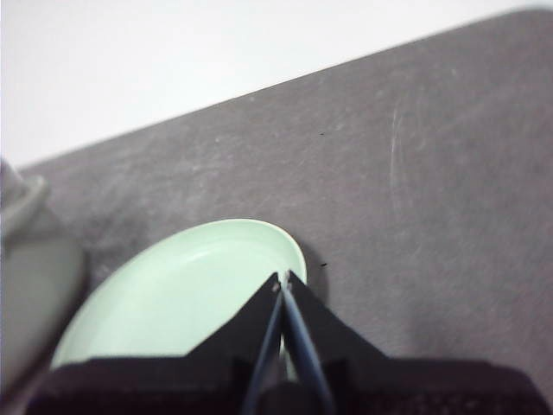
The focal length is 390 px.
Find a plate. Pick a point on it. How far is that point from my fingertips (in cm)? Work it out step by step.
Where the fingertips would meet: pixel (283, 281), depth ≈ 13.4 cm
Plate: pixel (181, 289), depth ≈ 34.4 cm
Ahead = object depth − fingertip depth = 34.4 − 13.4 = 21.0 cm
Right of the fingertips ≈ -9.0 cm
Down from the fingertips ≈ 4.7 cm
Total distance = √(ahead² + right² + down²) = √(21.0² + (-9.0)² + 4.7²) = 23.3 cm
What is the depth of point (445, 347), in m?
0.227
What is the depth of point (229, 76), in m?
0.775
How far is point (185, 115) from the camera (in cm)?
82.1
